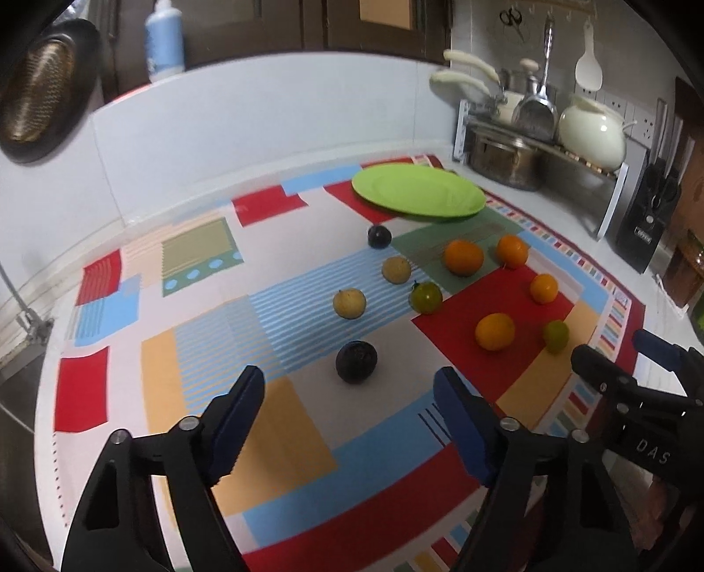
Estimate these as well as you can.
the depth move for the green plate at (414, 189) to reach the dark round fruit at (355, 362), relative to the camera, is closer
In image terms, the vertical direction the green plate at (414, 189) must move to reach the dark round fruit at (355, 362) is down.
